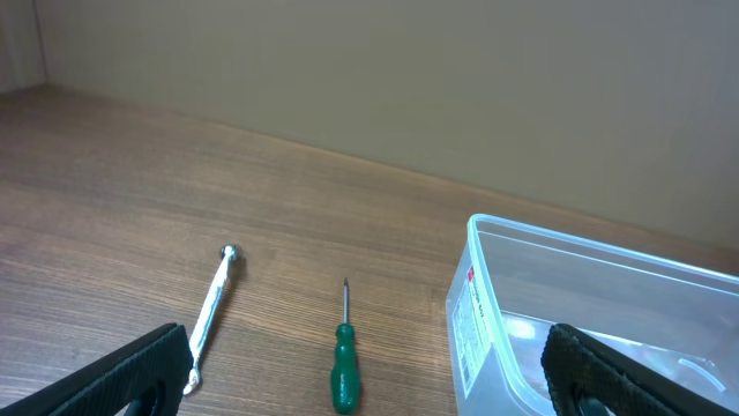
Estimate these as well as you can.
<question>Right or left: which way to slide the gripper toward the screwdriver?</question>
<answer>left</answer>
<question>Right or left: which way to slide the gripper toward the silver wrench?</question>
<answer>left</answer>
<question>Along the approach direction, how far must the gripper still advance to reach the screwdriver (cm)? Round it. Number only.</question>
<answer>11</answer>
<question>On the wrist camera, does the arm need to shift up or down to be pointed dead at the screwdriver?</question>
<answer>down</answer>
